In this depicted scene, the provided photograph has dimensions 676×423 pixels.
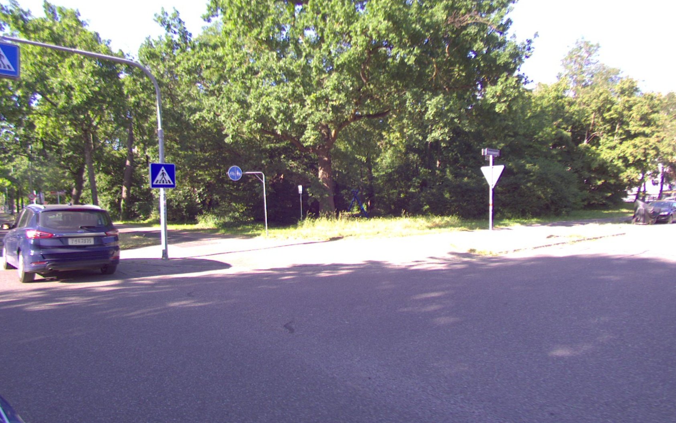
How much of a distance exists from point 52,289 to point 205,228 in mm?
18386

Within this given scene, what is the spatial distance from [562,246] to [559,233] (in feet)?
12.9

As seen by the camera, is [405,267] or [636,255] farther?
[636,255]

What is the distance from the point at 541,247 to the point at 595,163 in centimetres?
2718

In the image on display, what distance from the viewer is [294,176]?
2546 cm

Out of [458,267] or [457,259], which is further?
[457,259]

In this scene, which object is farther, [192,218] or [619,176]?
[619,176]

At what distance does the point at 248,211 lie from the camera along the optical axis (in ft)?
86.3

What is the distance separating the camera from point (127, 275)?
29.7 ft

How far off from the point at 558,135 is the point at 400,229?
68.1ft

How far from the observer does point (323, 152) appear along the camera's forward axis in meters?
26.5

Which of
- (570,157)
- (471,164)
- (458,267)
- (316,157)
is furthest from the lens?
(570,157)

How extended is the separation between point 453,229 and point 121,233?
1635 centimetres

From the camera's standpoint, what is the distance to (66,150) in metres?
33.5

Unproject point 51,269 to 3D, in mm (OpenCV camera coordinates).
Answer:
(-5285, 1037, 7120)

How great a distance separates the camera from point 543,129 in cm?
3199

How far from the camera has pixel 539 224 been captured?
24.8m

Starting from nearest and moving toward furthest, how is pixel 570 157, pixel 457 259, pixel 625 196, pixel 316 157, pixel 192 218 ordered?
pixel 457 259, pixel 316 157, pixel 192 218, pixel 570 157, pixel 625 196

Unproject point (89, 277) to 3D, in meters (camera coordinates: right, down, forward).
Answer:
(-5.62, 1.46, 8.75)

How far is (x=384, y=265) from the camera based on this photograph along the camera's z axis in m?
10.9

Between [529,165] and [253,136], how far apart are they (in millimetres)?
19159

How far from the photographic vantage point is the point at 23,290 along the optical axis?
7.33 m

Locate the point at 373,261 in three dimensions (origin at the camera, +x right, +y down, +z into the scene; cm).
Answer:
(102, 139, 1158)
